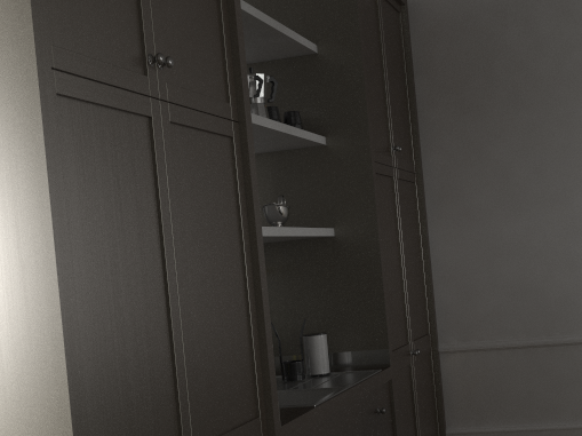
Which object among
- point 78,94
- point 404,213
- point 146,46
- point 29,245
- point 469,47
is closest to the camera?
point 29,245

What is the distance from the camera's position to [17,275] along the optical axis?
5.99 feet

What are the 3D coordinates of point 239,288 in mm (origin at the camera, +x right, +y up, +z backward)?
(-135, -188, -2678)

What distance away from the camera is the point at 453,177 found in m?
5.03

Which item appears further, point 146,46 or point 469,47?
point 469,47

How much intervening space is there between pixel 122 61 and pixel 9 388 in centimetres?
75

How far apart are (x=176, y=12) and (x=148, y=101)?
0.33 m

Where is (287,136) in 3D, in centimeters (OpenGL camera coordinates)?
(-1, 30, -378)

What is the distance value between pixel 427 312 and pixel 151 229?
293cm

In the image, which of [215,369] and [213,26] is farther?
[213,26]

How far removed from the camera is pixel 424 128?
16.7 ft

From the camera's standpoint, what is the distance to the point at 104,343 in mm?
1985

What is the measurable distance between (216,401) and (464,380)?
276 centimetres

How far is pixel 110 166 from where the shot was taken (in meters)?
2.09

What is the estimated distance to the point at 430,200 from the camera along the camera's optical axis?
5.06m

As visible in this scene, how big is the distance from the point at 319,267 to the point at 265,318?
4.61 ft

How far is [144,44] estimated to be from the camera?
2286 mm

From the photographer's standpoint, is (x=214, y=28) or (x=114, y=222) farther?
(x=214, y=28)

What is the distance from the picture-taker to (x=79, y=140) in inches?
78.2

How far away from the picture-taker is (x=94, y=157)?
203cm

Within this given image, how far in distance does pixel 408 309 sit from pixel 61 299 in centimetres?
292

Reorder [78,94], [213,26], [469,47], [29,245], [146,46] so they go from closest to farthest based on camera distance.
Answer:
[29,245], [78,94], [146,46], [213,26], [469,47]

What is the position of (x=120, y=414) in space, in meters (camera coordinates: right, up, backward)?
(-0.34, -0.39, -2.01)
